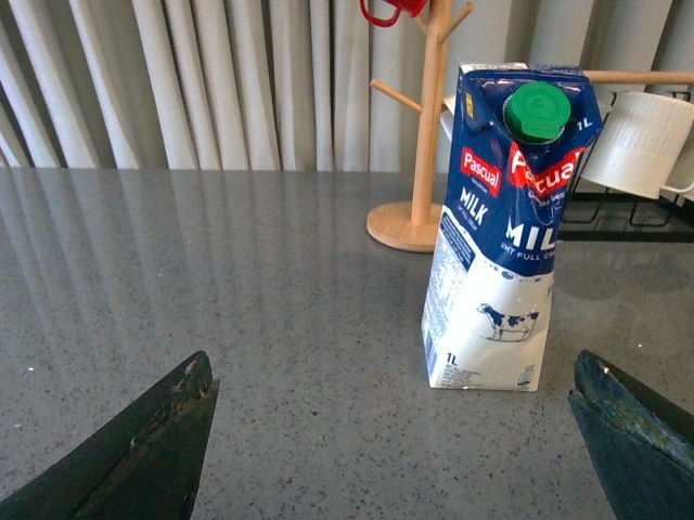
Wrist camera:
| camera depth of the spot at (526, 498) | 23.1 cm |
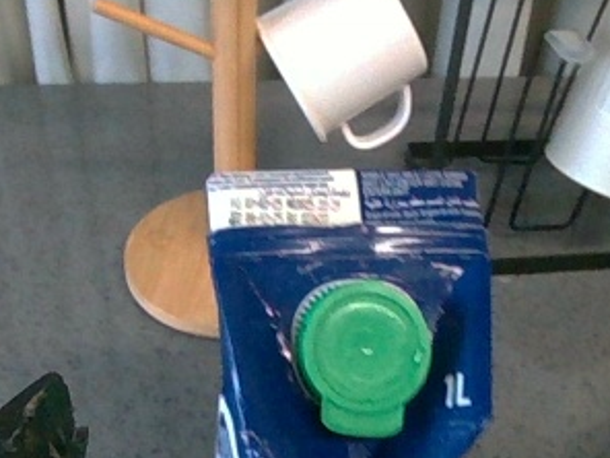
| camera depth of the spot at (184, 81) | 67.7 cm |
